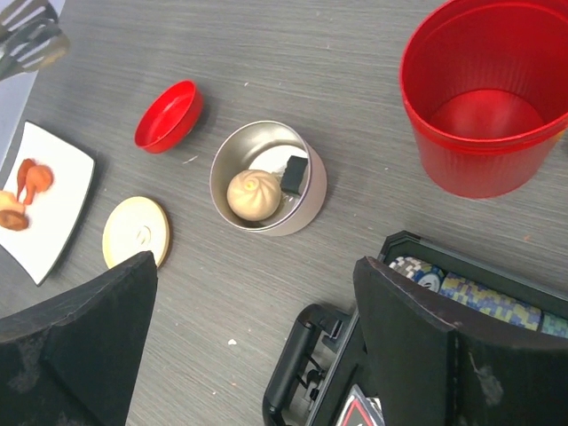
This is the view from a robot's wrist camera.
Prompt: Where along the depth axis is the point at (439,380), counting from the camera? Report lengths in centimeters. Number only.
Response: 8.2

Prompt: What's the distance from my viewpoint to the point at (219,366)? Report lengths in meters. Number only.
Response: 0.442

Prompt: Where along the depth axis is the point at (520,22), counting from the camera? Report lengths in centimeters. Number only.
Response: 26.6

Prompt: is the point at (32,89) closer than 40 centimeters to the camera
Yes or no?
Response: No

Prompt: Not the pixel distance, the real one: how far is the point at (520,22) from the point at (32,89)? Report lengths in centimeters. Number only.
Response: 77.2

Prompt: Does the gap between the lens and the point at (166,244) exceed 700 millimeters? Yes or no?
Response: No

